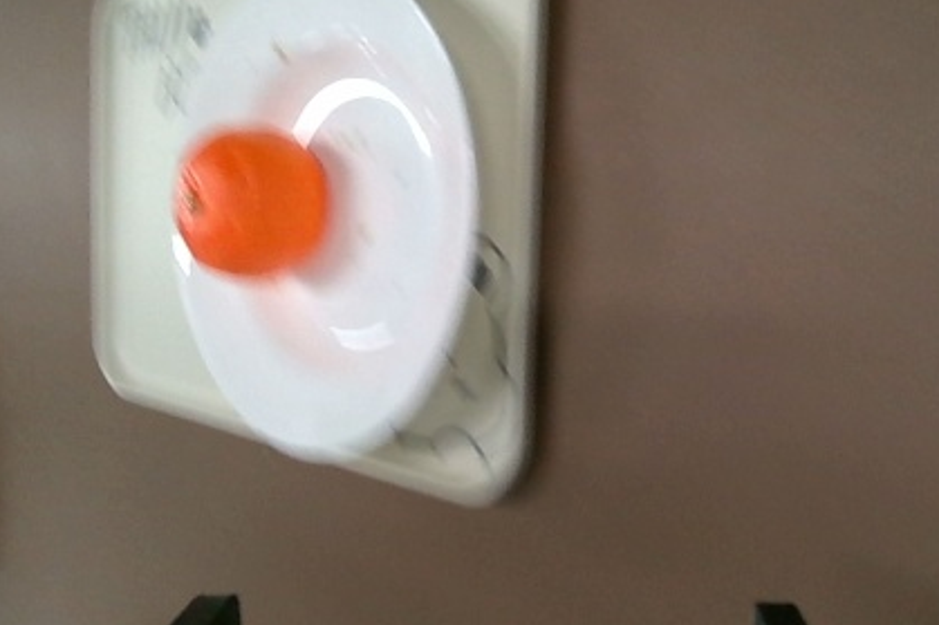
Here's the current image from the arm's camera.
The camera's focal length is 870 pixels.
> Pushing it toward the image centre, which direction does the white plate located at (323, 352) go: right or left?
right
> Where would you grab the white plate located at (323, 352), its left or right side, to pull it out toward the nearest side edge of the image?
left
